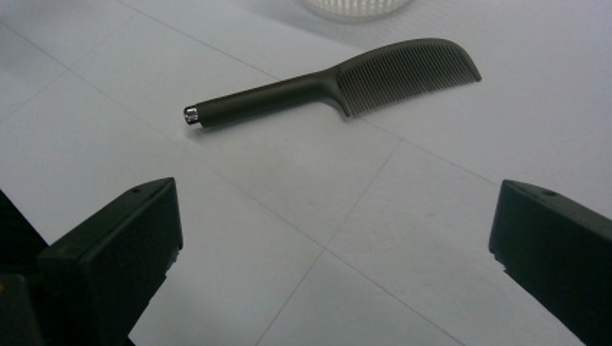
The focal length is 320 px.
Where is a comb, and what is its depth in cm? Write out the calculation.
Position in the image: (339, 85)
Opposite edges: (210, 128), (466, 53)
Apparent size = √((466 - 210)² + (128 - 53)²) = 267 px
Real size ≈ 20.5 cm
Distance from the camera = focal length × real size / apparent size = 320 × 20.5 / 267 = 24.6 cm
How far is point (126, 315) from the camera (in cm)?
6.6
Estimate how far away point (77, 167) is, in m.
0.24
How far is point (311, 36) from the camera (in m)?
0.28
